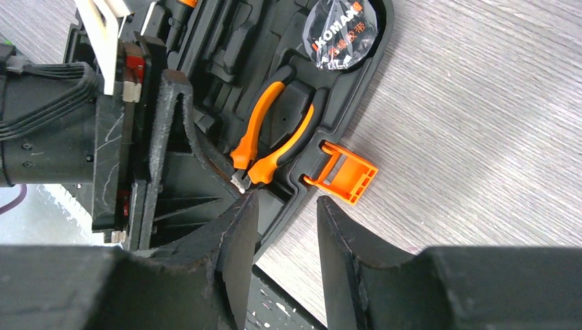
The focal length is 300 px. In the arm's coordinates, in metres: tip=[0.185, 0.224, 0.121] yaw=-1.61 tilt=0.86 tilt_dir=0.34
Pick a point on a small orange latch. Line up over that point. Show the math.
Small orange latch: pixel (356, 173)
Where the gripper would land: (337, 175)
Error right in the picture ≈ 0.014 m
Error up in the picture ≈ 0.003 m
Picture right, in the arm's axes = (cos(yaw), sin(yaw)) = (cos(-1.61), sin(-1.61)) = (-0.039, -0.999)
Picture up, in the arm's axes = (-sin(yaw), cos(yaw)) = (0.999, -0.039)
Move = error right × picture right + error up × picture up = 0.014 × (-0.039, -0.999) + 0.003 × (0.999, -0.039) = (0.002, -0.014) m
Target = tip + move = (0.185, 0.224) + (0.002, -0.014) = (0.187, 0.210) m
Distance to move = √(0.002² + (-0.014)²) = 0.014 m
Already lined up (within 0.02 m)? 0.014 < 0.02, so yes
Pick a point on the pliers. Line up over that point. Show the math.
Pliers: pixel (259, 173)
Where the gripper would land: (337, 175)
Error right in the picture ≈ -0.059 m
Error up in the picture ≈ 0.002 m
Picture right, in the arm's axes = (cos(yaw), sin(yaw)) = (cos(-1.61), sin(-1.61)) = (-0.039, -0.999)
Picture up, in the arm's axes = (-sin(yaw), cos(yaw)) = (0.999, -0.039)
Move = error right × picture right + error up × picture up = -0.059 × (-0.039, -0.999) + 0.002 × (0.999, -0.039) = (0.004, 0.059) m
Target = tip + move = (0.185, 0.224) + (0.004, 0.059) = (0.189, 0.283) m
Distance to move = √(0.004² + 0.059²) = 0.059 m
Already lined up (within 0.02 m)? 0.059 ≥ 0.02, so no
